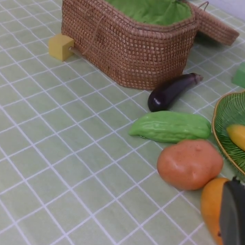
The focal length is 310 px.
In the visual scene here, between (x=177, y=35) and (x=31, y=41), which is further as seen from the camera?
(x=31, y=41)

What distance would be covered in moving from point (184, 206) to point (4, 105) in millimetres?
322

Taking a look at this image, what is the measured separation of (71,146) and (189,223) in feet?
0.651

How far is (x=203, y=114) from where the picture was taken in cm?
56.1

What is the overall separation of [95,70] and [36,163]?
0.803 feet

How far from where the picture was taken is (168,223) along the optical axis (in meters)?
0.398

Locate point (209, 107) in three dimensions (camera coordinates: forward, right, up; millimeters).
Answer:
(579, 162, 28)

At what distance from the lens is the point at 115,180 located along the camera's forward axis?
43.4 centimetres

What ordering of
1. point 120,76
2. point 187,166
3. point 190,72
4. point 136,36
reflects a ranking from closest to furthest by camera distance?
point 187,166 < point 136,36 < point 120,76 < point 190,72

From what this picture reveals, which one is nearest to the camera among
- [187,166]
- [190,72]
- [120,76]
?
[187,166]

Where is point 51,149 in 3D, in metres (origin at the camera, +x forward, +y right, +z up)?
(0.457, -0.104, -0.040)

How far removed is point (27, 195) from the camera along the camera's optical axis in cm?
39.9

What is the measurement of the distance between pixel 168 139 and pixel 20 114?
0.782ft

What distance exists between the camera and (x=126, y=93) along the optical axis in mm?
572

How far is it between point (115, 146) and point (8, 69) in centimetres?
25.8

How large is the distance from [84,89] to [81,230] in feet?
0.881

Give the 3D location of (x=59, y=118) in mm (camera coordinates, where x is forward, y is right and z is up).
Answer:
(502, -102, 6)

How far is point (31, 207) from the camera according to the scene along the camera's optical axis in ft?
1.274

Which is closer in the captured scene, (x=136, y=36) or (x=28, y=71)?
(x=136, y=36)

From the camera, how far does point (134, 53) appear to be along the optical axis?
1.730 feet

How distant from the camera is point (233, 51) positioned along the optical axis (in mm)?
741

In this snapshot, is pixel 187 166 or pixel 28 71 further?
pixel 28 71

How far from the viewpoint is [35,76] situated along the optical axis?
57.0cm
